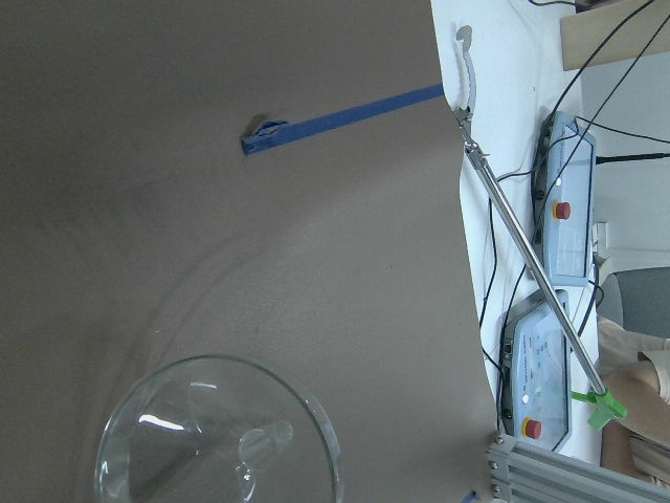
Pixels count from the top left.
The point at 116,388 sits 0.233 metres from the camera.
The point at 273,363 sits 0.301 metres from the camera.
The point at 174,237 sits 0.251 metres from the camera.
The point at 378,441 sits 0.381 metres from the camera.
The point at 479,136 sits 0.668 metres from the camera.
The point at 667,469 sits 1.123 metres from the camera.
